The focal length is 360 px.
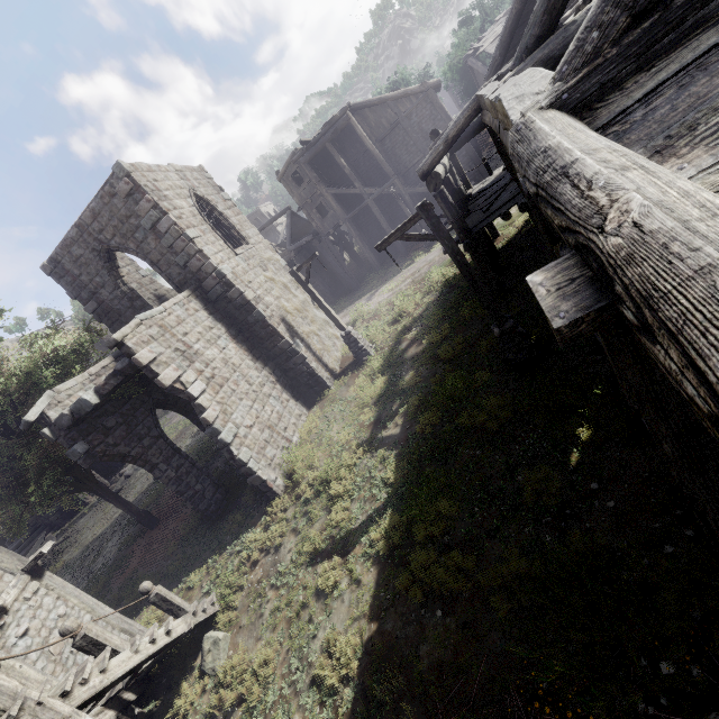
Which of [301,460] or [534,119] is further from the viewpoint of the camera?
[301,460]

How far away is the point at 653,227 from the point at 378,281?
26.8m

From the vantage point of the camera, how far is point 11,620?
774 centimetres

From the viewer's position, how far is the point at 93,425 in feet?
37.7

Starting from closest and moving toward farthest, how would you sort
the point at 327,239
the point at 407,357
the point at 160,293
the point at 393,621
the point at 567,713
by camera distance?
the point at 567,713, the point at 393,621, the point at 407,357, the point at 160,293, the point at 327,239

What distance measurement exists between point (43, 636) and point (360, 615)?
7.17 metres

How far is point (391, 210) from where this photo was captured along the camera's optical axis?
29000 mm

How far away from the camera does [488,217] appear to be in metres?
11.8

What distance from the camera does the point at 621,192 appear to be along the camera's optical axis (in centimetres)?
132

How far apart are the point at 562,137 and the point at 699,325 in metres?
1.51

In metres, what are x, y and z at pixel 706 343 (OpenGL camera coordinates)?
(0.82, 0.04, -0.85)

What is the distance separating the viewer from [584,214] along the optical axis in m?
1.46

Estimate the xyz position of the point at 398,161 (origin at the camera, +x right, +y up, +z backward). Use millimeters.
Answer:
(2943, 15056, -27297)

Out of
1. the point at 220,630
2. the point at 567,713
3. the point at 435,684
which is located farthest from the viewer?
the point at 220,630

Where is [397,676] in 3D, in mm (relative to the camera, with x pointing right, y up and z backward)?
(587, -4952, -5609)

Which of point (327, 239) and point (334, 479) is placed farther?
point (327, 239)

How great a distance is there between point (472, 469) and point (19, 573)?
36.1ft

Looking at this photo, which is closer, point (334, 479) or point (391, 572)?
point (391, 572)

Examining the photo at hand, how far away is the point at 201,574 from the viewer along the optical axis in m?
11.1

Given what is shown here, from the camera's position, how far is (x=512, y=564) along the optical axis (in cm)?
558

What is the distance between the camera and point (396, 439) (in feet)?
34.5

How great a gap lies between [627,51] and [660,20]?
6.8 inches

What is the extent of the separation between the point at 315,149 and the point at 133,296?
17.7 m
